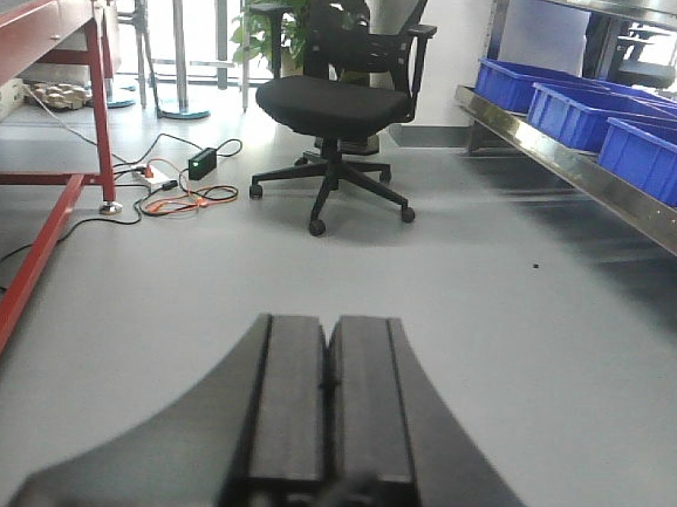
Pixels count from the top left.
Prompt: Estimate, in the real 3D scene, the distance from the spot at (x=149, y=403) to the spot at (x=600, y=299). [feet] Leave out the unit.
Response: 4.5

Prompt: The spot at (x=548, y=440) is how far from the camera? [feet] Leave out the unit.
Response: 4.4

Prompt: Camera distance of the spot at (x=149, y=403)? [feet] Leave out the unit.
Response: 4.3

